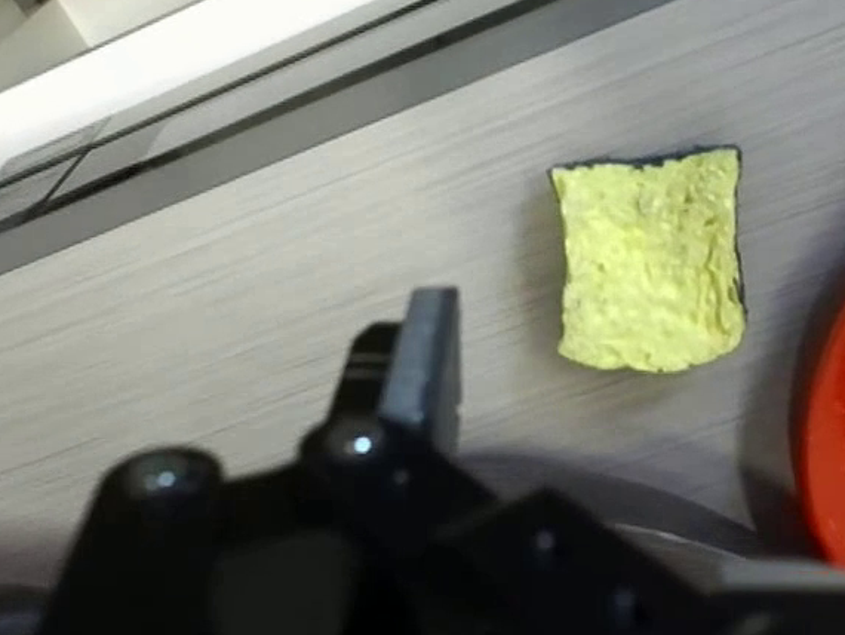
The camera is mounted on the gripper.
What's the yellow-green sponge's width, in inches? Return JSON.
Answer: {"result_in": 1.9}
